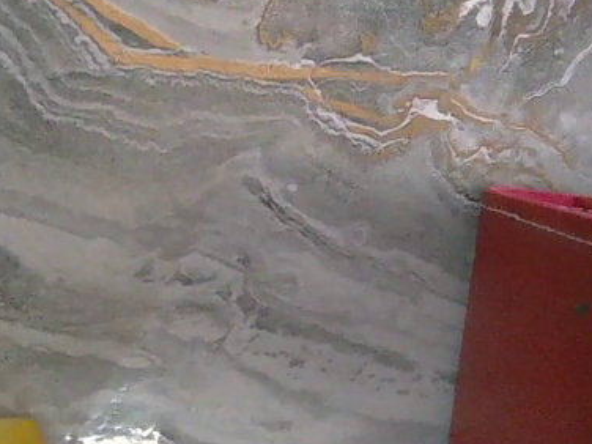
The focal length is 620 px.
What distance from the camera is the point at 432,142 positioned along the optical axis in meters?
0.120

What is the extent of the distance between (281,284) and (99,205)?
3.5 cm

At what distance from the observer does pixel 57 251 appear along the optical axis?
0.292ft

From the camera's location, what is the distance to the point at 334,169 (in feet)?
0.360

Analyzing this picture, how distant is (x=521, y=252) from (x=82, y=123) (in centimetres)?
7.5

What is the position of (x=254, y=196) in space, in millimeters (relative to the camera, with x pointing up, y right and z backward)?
(4, -7, -103)

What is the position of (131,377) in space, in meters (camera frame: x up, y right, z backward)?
(-0.025, -0.026, -0.098)

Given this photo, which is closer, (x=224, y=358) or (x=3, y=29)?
(x=3, y=29)

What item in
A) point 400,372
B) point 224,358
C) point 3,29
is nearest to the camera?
point 3,29

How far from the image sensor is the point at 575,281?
89mm

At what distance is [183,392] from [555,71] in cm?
10.0

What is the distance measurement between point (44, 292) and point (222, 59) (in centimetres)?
4.4

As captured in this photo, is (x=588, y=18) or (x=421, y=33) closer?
(x=421, y=33)

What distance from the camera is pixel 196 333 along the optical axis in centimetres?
10.2

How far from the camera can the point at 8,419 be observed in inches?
3.45

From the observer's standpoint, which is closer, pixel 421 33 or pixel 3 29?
pixel 3 29

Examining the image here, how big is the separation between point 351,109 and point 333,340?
0.141 ft

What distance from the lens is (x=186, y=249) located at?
0.325ft

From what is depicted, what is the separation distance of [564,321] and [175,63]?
69 mm

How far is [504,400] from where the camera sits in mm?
109

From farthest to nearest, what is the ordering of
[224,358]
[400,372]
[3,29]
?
[400,372], [224,358], [3,29]

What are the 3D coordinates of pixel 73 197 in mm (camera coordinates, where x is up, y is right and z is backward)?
(4, -32, -89)

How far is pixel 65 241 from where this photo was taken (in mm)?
89
